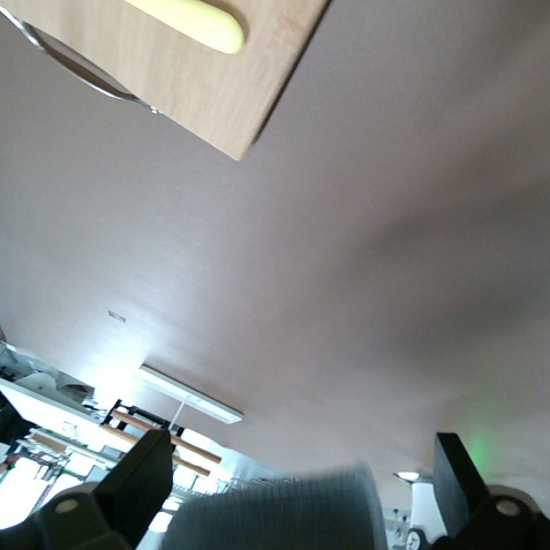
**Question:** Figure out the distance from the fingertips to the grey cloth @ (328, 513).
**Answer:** 2.8 centimeters.

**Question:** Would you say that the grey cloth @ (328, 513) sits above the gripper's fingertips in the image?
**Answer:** No.

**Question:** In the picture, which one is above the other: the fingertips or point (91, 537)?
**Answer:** The fingertips.

